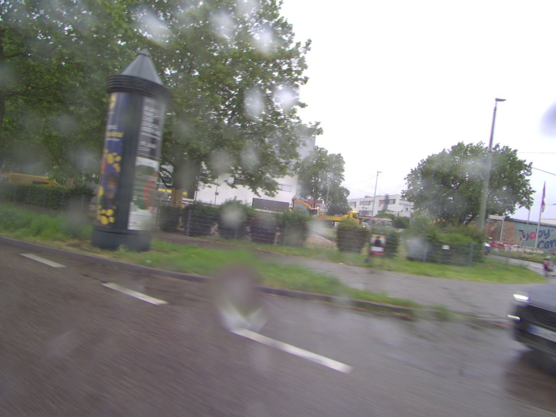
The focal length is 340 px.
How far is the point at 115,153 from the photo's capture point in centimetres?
884

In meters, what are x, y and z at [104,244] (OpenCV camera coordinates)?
(-4.48, 0.90, 8.73)

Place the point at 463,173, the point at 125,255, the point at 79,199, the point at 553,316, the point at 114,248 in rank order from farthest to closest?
1. the point at 463,173
2. the point at 79,199
3. the point at 114,248
4. the point at 125,255
5. the point at 553,316

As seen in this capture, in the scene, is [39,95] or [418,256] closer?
[39,95]

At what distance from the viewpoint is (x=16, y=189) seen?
27.9 m

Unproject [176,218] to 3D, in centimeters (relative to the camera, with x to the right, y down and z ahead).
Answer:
(-554, 54, 1863)

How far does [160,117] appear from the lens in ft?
30.9

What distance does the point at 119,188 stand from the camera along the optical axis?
877cm

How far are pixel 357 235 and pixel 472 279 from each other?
6.06 metres

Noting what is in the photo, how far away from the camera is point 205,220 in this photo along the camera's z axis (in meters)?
17.6

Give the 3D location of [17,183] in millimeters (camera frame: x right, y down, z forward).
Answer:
(-22287, -2068, 28961)

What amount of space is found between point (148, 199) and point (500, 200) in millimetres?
75849

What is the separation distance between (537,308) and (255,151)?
1643 cm

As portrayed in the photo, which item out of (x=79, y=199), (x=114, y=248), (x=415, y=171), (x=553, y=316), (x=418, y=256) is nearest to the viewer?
(x=553, y=316)

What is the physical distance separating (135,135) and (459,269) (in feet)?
50.3

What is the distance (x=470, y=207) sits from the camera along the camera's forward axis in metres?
67.5

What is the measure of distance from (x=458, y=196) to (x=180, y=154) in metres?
66.1

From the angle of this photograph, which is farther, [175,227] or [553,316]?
[175,227]

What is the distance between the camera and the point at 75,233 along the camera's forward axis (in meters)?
9.79

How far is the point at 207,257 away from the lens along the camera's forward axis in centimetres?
904

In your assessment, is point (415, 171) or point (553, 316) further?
point (415, 171)

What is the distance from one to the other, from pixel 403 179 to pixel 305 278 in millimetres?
76327

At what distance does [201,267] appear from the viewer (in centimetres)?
783
